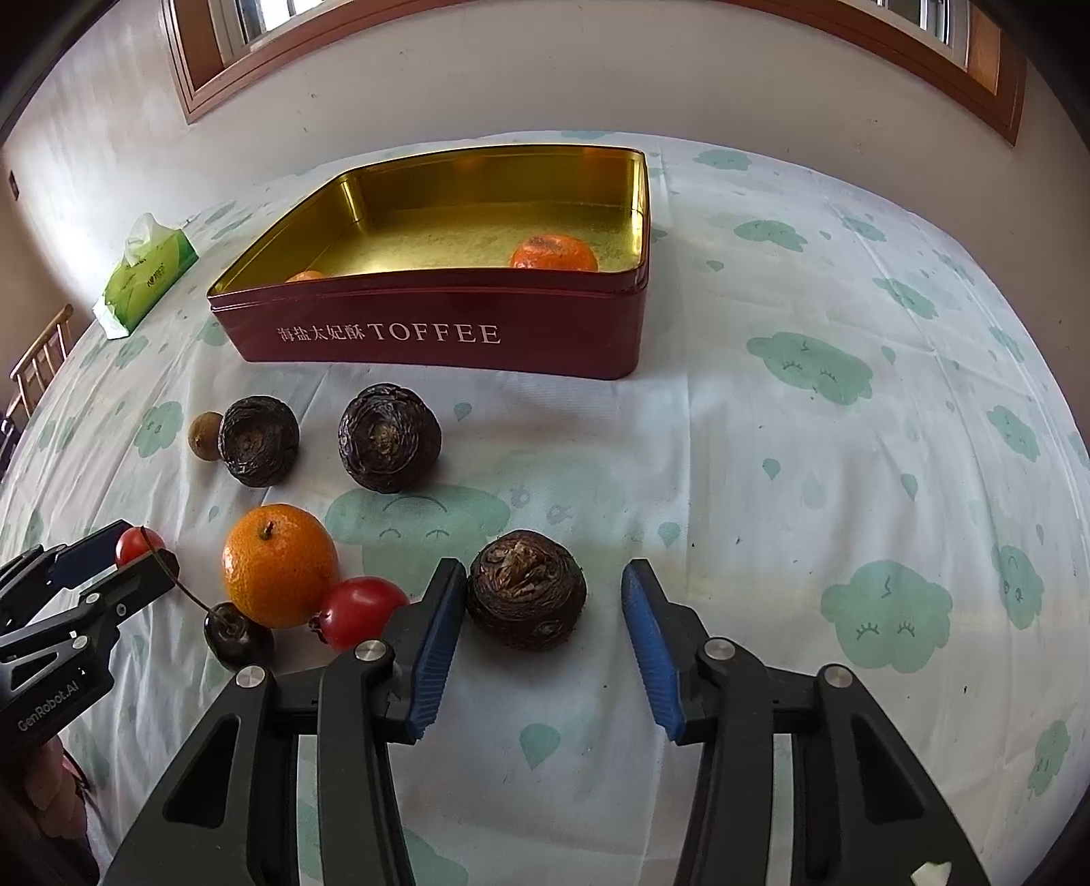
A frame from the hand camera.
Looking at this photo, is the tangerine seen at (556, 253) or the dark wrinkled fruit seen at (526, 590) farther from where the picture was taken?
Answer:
the tangerine
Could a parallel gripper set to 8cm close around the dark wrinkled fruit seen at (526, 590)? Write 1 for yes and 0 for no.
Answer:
1
